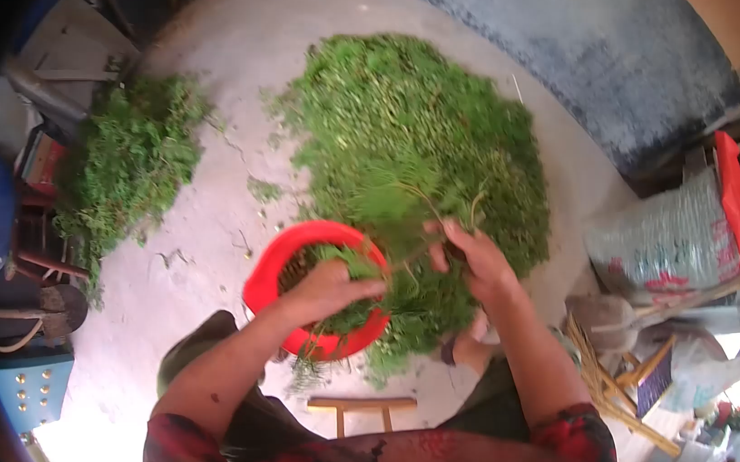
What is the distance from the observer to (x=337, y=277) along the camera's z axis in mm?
328

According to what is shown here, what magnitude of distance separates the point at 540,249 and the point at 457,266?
700mm

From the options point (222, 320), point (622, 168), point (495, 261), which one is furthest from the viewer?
point (622, 168)

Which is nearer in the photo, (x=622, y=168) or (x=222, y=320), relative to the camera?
(x=222, y=320)

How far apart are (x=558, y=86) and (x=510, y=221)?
0.82 m

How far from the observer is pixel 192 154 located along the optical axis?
2.627ft

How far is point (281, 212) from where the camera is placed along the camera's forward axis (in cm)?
79.9

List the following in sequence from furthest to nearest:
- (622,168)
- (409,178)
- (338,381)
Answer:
(622,168)
(338,381)
(409,178)

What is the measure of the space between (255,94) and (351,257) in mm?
877

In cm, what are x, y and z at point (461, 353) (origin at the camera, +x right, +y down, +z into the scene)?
(23.8, 32.7, 66.6)

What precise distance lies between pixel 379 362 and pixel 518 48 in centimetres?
149.0

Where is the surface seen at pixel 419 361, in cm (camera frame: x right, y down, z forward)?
(13.9, 37.9, 74.2)

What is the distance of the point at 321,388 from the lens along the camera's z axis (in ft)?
2.36

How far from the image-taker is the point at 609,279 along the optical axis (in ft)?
2.50

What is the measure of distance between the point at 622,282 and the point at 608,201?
471 mm

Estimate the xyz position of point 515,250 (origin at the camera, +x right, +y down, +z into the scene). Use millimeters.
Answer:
(476, 65, 829)

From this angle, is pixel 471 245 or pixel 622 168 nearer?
pixel 471 245

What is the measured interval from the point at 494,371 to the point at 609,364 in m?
1.02

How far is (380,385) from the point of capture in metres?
0.73

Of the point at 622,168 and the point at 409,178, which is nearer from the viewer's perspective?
the point at 409,178

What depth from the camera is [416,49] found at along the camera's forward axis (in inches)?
37.19

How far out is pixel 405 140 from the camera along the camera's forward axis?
84.6 centimetres

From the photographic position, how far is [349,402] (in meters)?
0.71
